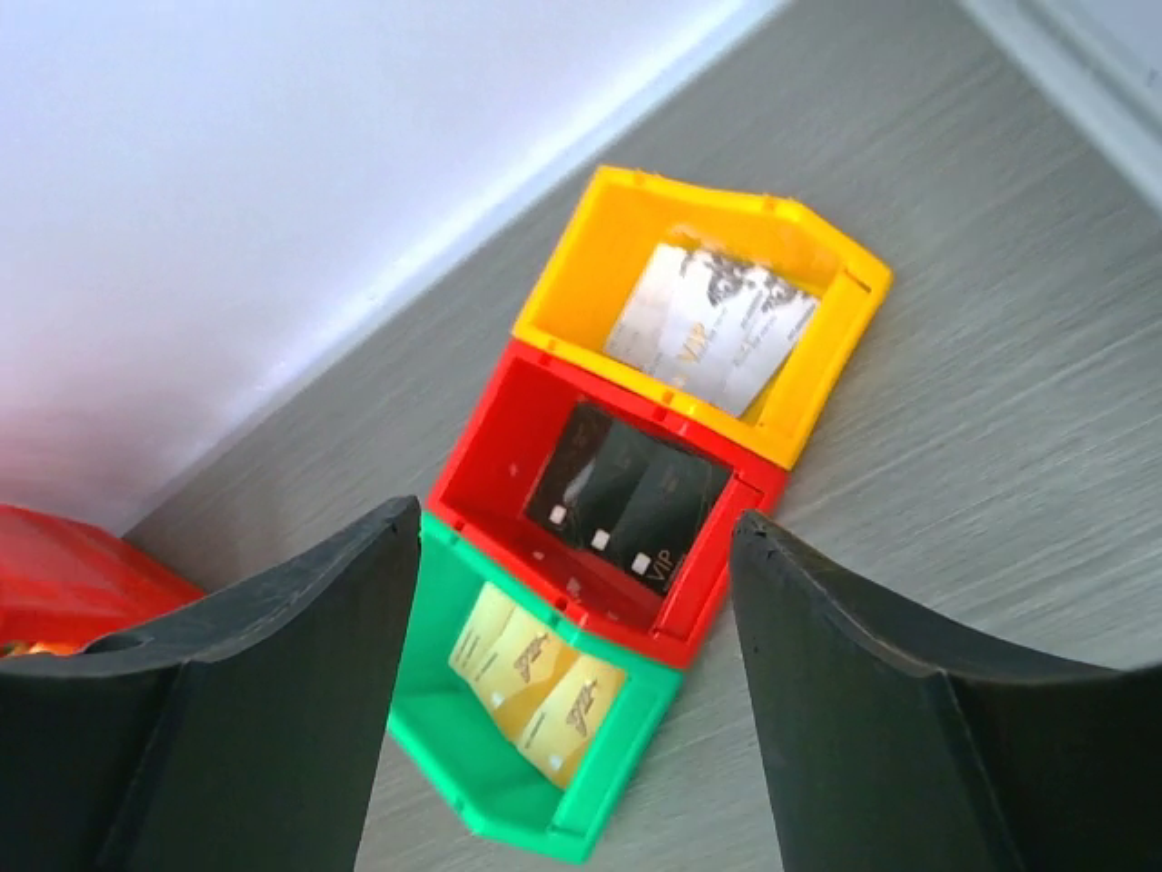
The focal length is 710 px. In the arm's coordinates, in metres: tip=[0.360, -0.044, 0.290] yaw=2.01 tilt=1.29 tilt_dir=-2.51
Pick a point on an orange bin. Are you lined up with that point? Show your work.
Orange bin: pixel (569, 257)
Where the gripper would land, going straight down: (867, 627)
Offset right in the image ≈ -0.129 m
Offset up in the image ≈ 0.219 m
Image right, in the arm's axes = (cos(yaw), sin(yaw)) = (cos(2.01), sin(2.01)) = (-0.425, 0.905)
Image up, in the arm's axes = (-sin(yaw), cos(yaw)) = (-0.905, -0.425)
Move = offset right * image right + offset up * image up = -0.129 * (-0.425, 0.905) + 0.219 * (-0.905, -0.425) = (-0.143, -0.210) m
New position = tip + move = (0.360, -0.044) + (-0.143, -0.210) = (0.217, -0.254) m
Length of the move = sqrt((-0.143)^2 + (-0.210)^2) = 0.254 m
Lined up (within 0.02 m)? 0.254 >= 0.02, so no
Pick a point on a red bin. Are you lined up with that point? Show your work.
Red bin: pixel (480, 435)
Where the gripper would land, going straight down: (867, 627)
Offset right in the image ≈ -0.197 m
Offset up in the image ≈ 0.118 m
Image right, in the arm's axes = (cos(yaw), sin(yaw)) = (cos(2.01), sin(2.01)) = (-0.425, 0.905)
Image up, in the arm's axes = (-sin(yaw), cos(yaw)) = (-0.905, -0.425)
Move = offset right * image right + offset up * image up = -0.197 * (-0.425, 0.905) + 0.118 * (-0.905, -0.425) = (-0.023, -0.228) m
New position = tip + move = (0.360, -0.044) + (-0.023, -0.228) = (0.337, -0.272) m
Length of the move = sqrt((-0.023)^2 + (-0.228)^2) = 0.229 m
Lined up (within 0.02 m)? 0.229 >= 0.02, so no
